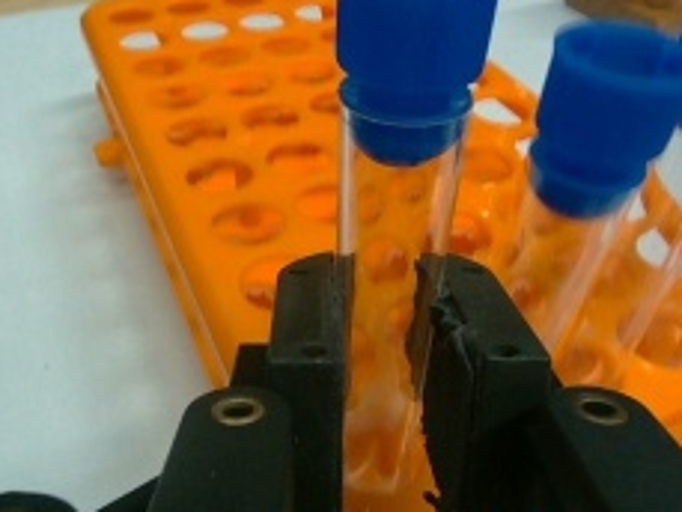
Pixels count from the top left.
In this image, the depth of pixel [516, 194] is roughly 17.2 cm.
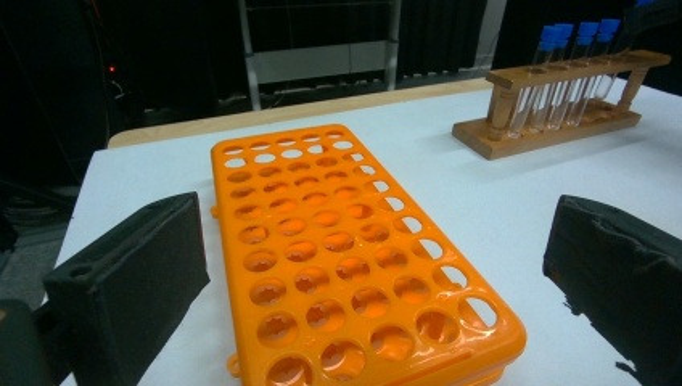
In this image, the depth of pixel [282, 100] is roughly 214.9 cm.
